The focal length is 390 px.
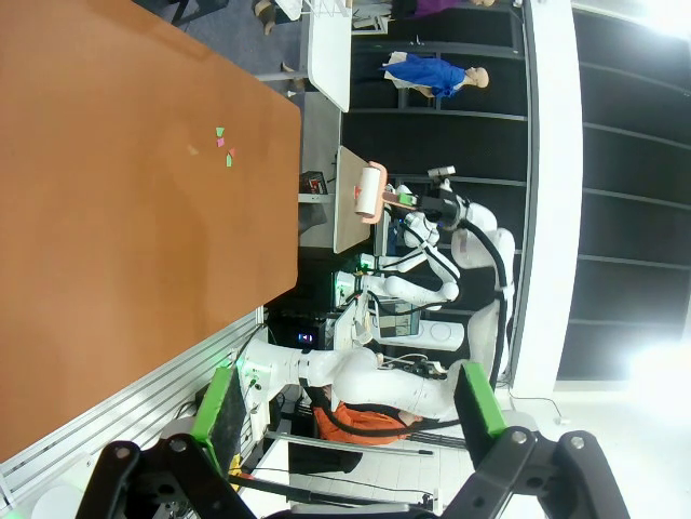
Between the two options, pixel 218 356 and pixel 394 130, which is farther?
pixel 394 130

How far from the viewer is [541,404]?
379.4cm

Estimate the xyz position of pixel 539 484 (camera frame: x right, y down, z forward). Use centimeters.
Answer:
(6.6, 7.5, 10.7)

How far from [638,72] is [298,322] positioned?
444.9cm

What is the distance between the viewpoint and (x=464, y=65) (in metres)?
3.657

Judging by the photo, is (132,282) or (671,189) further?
(671,189)

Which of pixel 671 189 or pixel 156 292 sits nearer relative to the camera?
pixel 156 292

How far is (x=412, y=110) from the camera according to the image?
3856mm

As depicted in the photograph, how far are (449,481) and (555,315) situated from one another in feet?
7.151

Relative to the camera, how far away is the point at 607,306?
378.5cm

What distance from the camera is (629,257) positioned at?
361.1 centimetres

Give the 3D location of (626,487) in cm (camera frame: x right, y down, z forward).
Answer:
(238.5, 187.6, 230.0)

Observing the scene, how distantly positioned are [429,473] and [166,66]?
3181 millimetres

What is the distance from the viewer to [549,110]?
3.411m

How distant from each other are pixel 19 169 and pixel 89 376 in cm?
27.5

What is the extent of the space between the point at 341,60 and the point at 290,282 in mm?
1144

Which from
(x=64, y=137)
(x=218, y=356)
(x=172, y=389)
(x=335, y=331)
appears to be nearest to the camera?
(x=64, y=137)

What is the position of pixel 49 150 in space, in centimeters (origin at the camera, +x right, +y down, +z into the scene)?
(-33.5, -12.9, 33.9)

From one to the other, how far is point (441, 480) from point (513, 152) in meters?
3.221

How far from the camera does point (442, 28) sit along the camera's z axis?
3.615 metres

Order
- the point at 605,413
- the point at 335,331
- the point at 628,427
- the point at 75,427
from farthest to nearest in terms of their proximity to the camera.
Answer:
1. the point at 605,413
2. the point at 628,427
3. the point at 335,331
4. the point at 75,427

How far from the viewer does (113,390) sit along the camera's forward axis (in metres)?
0.467

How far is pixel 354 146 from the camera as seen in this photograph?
13.330ft
